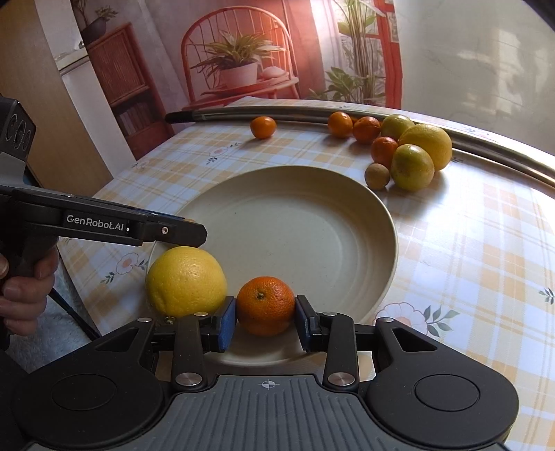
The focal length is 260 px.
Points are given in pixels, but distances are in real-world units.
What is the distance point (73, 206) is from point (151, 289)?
0.06 metres

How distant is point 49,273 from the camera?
13.9 centimetres

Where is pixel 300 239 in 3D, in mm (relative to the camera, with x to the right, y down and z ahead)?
(29, -3, 219)

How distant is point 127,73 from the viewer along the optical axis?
72.6cm

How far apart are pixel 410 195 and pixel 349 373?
0.23m

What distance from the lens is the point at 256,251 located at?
22.2 cm

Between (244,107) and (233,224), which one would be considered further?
(244,107)

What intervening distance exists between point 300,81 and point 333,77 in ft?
0.46

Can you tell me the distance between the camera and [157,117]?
0.89m

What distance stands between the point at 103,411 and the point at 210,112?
22.71 inches

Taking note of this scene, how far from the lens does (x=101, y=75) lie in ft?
2.29

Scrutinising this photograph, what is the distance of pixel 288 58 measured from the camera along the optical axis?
80.8 centimetres

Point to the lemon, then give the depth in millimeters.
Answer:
(186, 281), 132 millimeters

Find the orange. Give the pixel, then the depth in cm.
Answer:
(265, 305), 12.9 cm

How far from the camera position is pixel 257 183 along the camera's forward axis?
26.6cm

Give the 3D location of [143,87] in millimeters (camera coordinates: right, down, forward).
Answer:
(-470, -597, 785)

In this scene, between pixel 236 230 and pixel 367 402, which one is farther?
pixel 236 230

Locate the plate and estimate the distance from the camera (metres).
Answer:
(389, 222), 0.179 metres

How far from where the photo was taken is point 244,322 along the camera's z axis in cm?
13.3

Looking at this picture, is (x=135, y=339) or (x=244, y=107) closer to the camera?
(x=135, y=339)
